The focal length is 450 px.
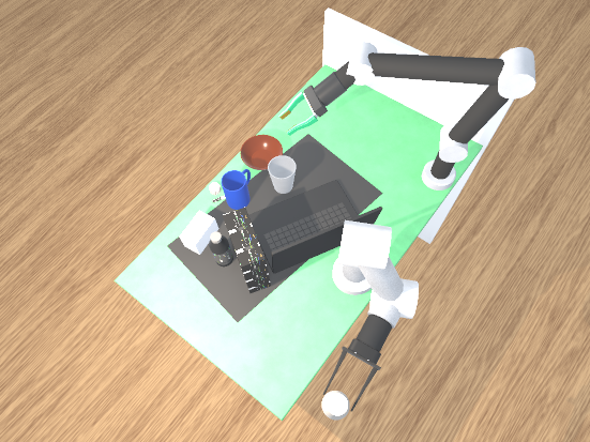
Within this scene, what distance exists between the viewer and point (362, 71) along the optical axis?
1.238m

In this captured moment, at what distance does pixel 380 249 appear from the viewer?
96.3 cm

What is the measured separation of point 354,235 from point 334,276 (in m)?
0.320

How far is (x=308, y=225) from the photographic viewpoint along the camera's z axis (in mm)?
1366

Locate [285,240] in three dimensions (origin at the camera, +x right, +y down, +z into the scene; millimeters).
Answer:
(-29, 58, 1344)

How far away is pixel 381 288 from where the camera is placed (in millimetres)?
1058

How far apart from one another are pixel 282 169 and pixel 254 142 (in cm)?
15.6

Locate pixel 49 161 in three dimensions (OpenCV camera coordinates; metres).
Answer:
(-1.335, -0.326, 2.434)

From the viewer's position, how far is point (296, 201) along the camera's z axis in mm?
1408

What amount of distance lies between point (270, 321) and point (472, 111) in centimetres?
76.1

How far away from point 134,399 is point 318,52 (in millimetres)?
2145

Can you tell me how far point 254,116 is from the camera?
2.546 meters

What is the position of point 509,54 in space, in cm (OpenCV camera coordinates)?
(48.1, -37.4, 105.8)

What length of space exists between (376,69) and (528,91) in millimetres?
370

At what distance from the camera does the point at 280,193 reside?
1.437 m

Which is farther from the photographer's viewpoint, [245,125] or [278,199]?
[245,125]

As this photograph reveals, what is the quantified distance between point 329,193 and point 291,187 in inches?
4.69

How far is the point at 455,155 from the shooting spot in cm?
128.4

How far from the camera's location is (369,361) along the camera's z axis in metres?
1.064
